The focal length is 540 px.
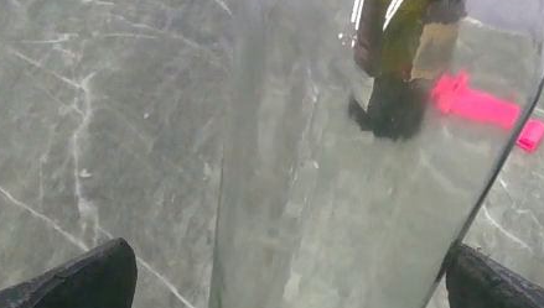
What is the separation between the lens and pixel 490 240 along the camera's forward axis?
16.49 inches

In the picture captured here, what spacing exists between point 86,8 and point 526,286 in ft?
1.89

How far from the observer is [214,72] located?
0.53 meters

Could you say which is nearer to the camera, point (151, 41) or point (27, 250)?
point (27, 250)

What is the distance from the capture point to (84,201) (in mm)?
454

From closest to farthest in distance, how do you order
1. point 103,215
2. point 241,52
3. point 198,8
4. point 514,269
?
1. point 514,269
2. point 103,215
3. point 241,52
4. point 198,8

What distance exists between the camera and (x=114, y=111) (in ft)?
1.67

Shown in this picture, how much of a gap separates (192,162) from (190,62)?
12.1 cm

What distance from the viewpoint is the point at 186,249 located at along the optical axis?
16.73 inches

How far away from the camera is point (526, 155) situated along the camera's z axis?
1.526 feet

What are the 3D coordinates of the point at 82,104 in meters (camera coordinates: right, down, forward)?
(-0.175, -0.045, 0.514)

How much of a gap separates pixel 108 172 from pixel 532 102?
1.315 feet

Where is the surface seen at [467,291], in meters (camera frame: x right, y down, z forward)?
(0.048, 0.034, 0.126)

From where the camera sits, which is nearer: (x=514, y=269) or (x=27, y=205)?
(x=514, y=269)

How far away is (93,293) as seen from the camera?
0.399 feet

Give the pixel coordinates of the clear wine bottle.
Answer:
(345,238)

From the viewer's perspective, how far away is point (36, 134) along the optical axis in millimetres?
497

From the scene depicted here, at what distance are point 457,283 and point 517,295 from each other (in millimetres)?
32

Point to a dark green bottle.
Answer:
(405, 14)
